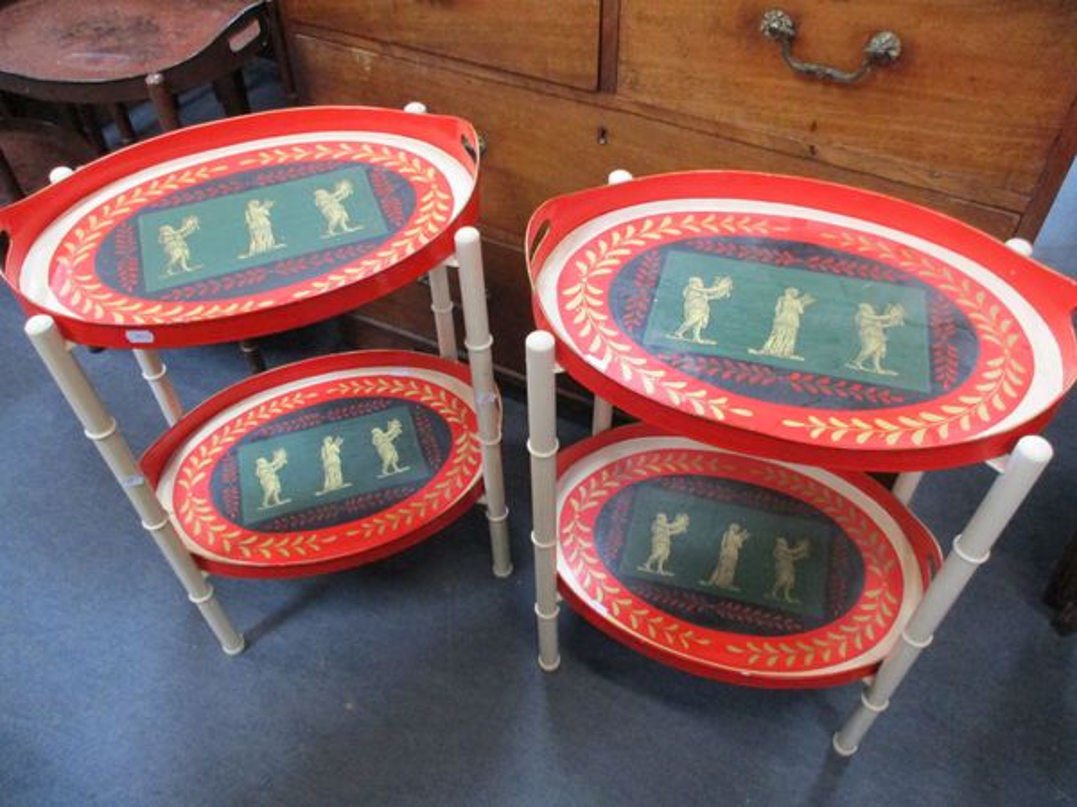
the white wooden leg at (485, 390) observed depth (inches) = 57.6
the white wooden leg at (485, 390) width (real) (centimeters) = 2.6
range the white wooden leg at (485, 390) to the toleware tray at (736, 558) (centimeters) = 38.7
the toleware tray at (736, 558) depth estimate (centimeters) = 152.0
